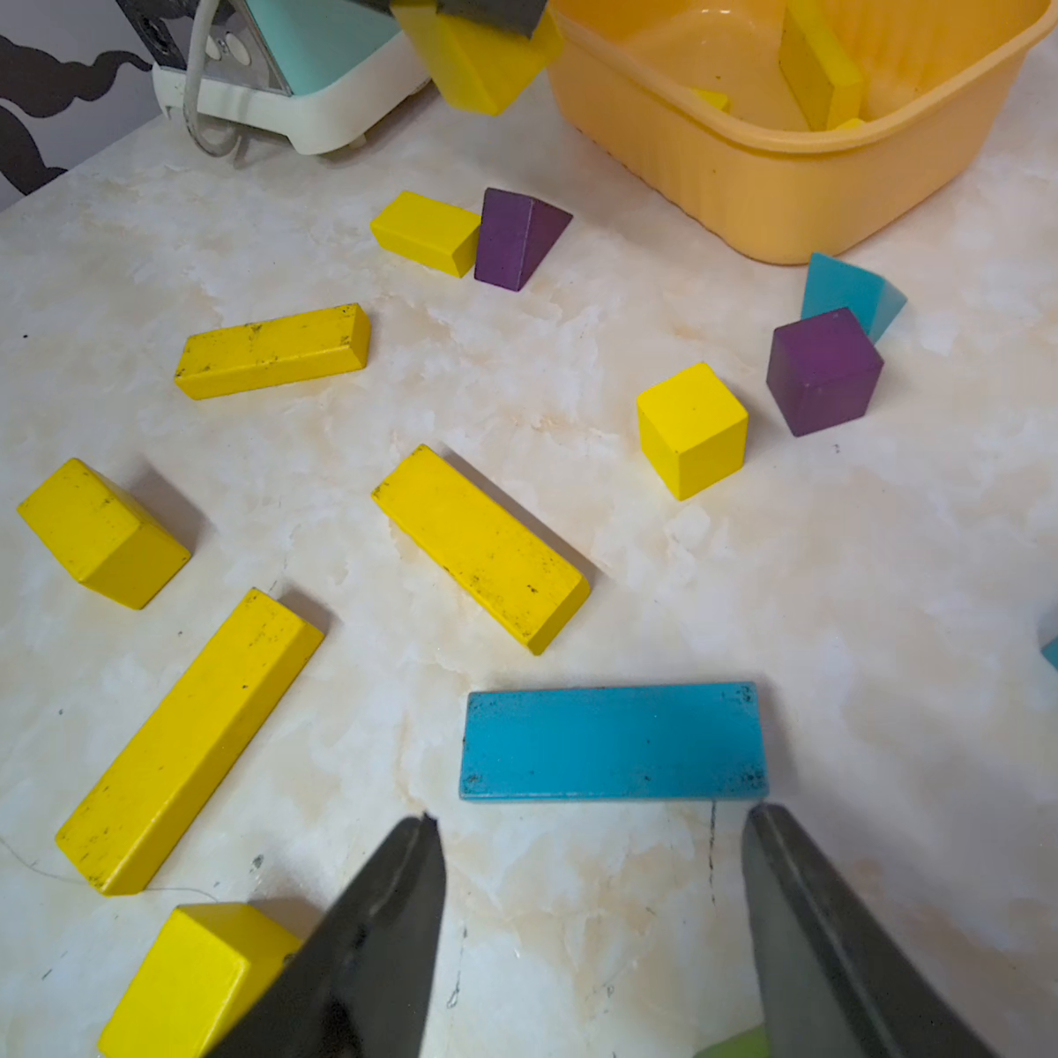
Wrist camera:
The range from the camera to the yellow cube seen at (x=111, y=545) is 9 inches.
The distance between the lens and the small block seen at (x=146, y=799) is 7 inches.
